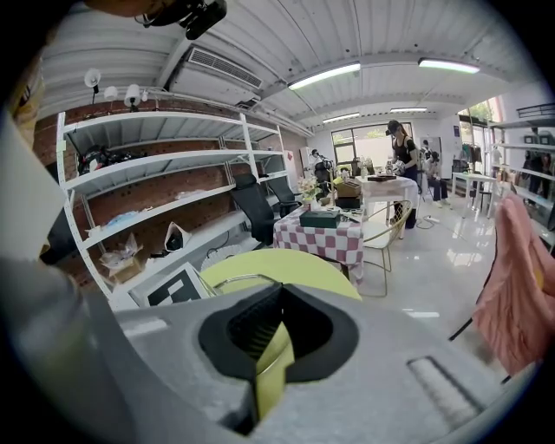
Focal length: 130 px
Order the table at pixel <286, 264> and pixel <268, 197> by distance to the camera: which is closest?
table at pixel <286, 264>

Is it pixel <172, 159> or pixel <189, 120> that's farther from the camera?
pixel <189, 120>

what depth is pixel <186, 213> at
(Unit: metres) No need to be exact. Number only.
1.6

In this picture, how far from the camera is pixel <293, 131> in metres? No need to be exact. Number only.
4.3

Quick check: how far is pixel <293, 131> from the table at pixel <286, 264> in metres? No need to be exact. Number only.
5.1

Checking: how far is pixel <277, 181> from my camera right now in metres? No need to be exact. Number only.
2.2

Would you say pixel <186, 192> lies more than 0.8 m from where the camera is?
Yes.

